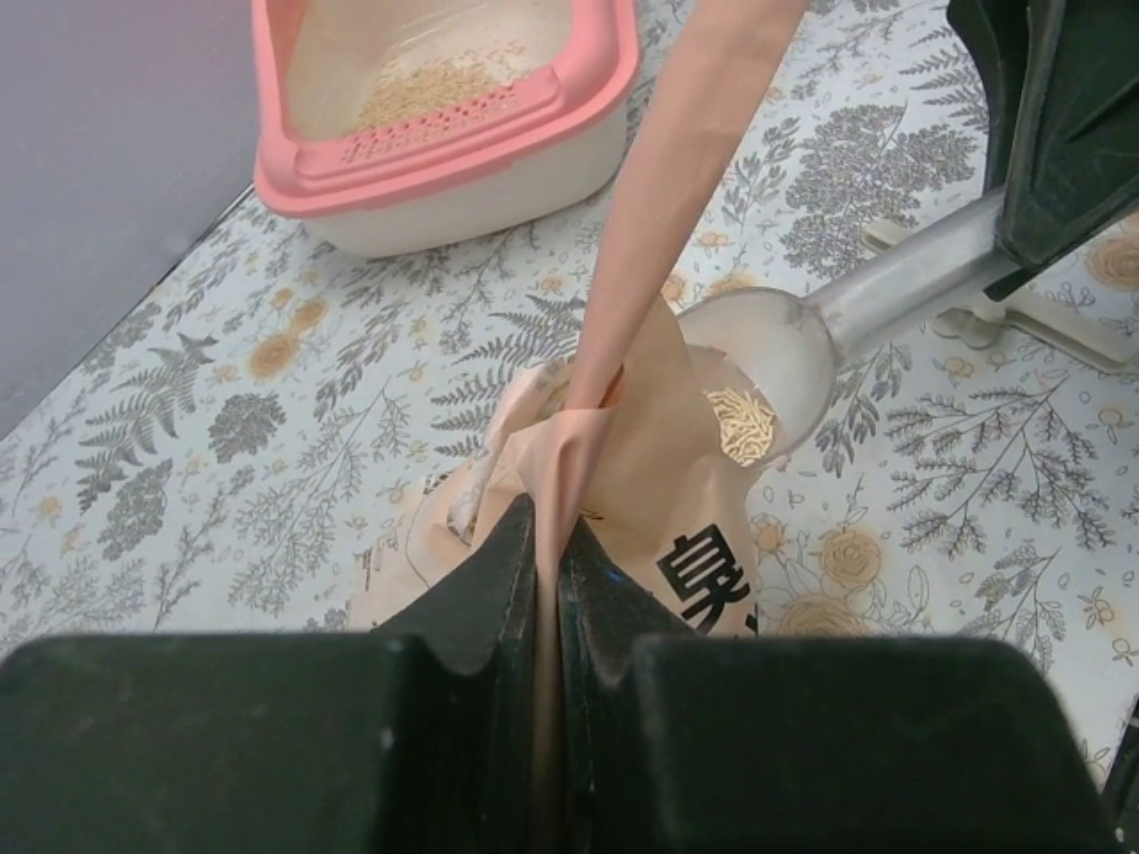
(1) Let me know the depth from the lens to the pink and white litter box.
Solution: About 59.2 centimeters.
